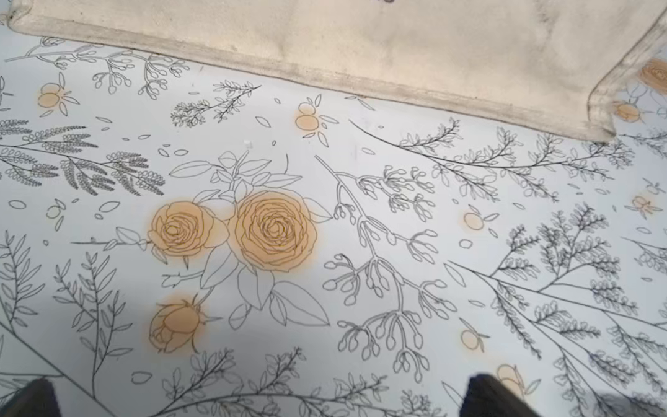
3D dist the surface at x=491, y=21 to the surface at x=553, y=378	6.2 inches.
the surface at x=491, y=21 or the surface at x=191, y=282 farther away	The surface at x=491, y=21.
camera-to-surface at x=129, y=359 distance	5.9 inches.
